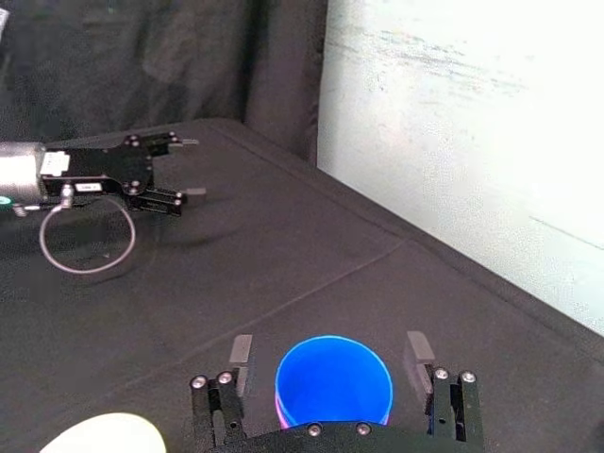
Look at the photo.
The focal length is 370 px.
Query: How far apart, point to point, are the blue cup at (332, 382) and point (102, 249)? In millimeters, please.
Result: That's roughly 326 millimeters.
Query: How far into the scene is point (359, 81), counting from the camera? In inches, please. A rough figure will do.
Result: I'd say 35 inches.
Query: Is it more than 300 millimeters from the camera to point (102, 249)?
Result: yes
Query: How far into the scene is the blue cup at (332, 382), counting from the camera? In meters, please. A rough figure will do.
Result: The blue cup at (332, 382) sits about 0.25 meters away.
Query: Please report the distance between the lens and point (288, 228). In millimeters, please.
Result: 488 millimeters, roughly.
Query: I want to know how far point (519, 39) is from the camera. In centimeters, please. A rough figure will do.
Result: 57 centimeters, roughly.
